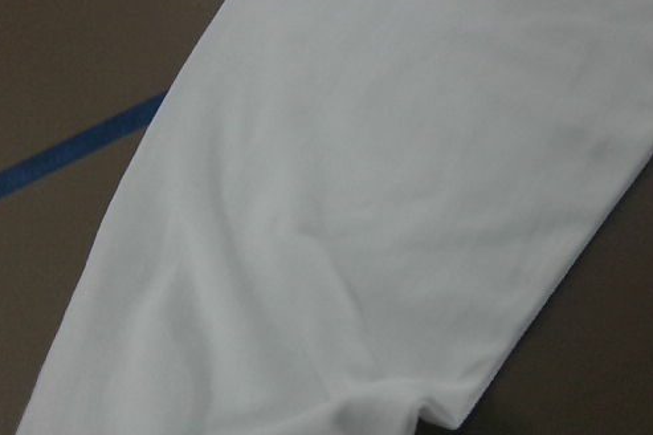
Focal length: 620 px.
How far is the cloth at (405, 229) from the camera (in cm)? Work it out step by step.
Actual span ~ 15.7 cm
Edges: (180, 72), (532, 317)
Span in the image = sqrt((532 - 180)**2 + (317 - 72)**2) = 429 px
Depth = focal length * actual span / span in the image = 620 * 15.7 / 429 = 22.7 cm
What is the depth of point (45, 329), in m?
0.21
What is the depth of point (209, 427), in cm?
19.2
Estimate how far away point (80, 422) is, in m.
0.20
